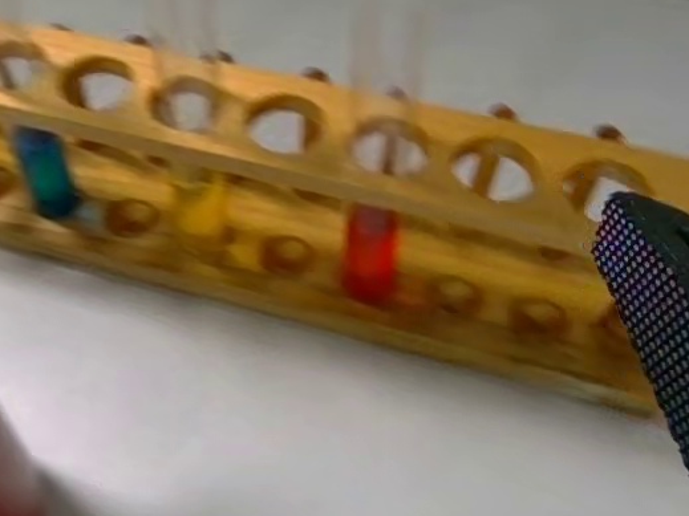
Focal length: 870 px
the spot at pixel (11,59) distance to camera ... 24.7cm
Euclidean distance the red tube at (371,256) to the spot at pixel (402,272) ... 2.7cm
teal tube (x, y) ... (45,170)
